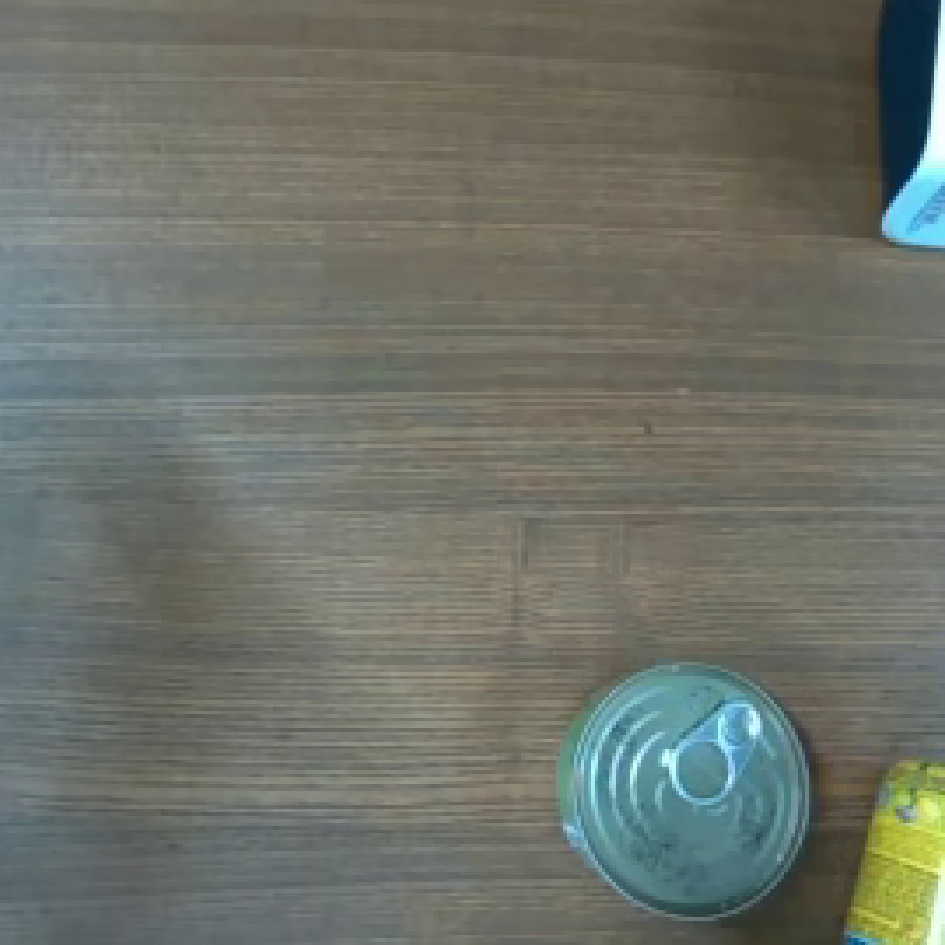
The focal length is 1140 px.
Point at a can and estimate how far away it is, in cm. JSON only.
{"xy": [680, 761], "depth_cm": 35.2}
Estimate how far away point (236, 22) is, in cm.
44.2
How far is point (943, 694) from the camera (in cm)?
40.0
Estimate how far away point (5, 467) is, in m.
0.382
